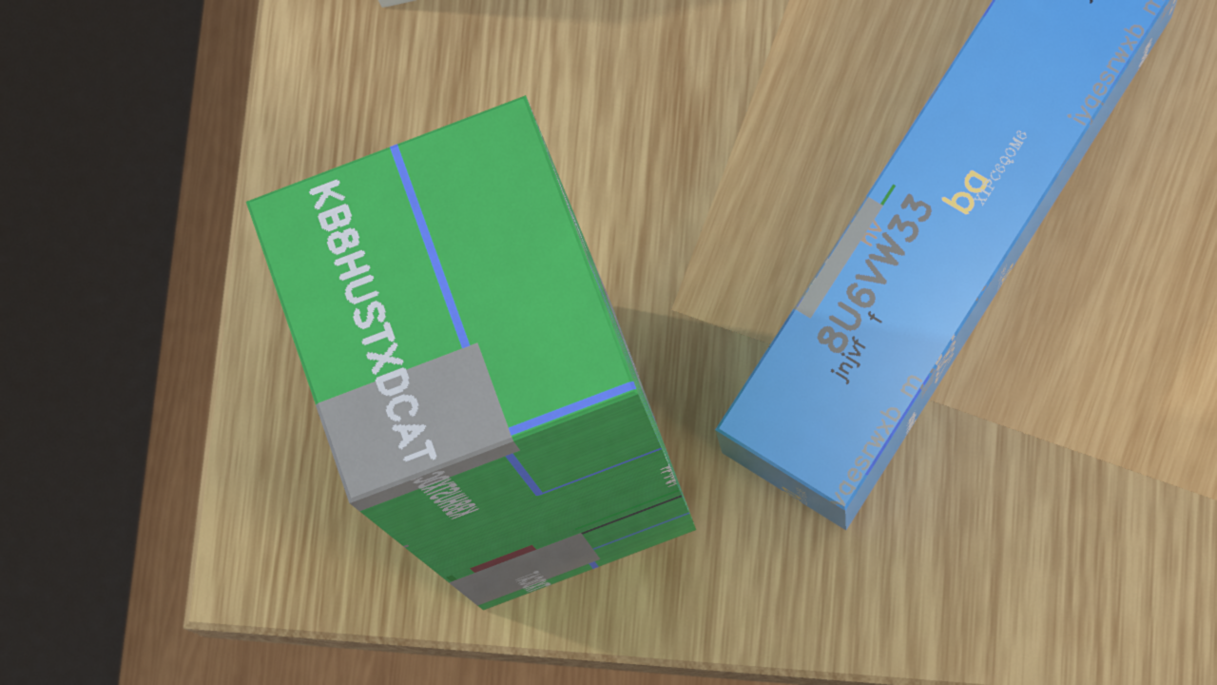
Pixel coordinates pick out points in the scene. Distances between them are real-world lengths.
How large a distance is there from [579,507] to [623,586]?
0.332ft

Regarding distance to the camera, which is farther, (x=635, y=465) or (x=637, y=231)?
(x=637, y=231)

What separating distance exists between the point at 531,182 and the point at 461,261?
0.075 ft

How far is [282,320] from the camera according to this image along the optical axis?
2.531 ft

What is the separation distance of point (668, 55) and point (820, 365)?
11.9cm

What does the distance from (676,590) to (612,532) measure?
0.168ft

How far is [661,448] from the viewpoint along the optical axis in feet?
2.016

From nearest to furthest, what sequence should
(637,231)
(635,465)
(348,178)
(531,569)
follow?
(348,178), (635,465), (531,569), (637,231)

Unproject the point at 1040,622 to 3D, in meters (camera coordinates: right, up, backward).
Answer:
(0.122, -0.079, -0.732)

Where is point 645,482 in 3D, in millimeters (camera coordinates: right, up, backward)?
(9, -35, -648)

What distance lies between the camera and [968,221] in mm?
718

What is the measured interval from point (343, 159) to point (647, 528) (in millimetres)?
154

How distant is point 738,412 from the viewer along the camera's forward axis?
71.3cm

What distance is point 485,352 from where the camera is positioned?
55.4 cm

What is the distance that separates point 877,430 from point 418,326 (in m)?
0.191

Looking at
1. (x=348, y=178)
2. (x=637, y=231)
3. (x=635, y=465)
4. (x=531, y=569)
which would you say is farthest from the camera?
(x=637, y=231)

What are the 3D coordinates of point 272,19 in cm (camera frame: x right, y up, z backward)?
(-10.2, 9.8, -79.2)

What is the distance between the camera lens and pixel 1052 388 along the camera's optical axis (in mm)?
745

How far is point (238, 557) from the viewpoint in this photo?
75.7 centimetres

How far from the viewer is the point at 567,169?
2.536ft

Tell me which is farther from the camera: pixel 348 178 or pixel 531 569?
pixel 531 569

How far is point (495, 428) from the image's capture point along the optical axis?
0.550m

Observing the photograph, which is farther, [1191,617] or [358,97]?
[358,97]
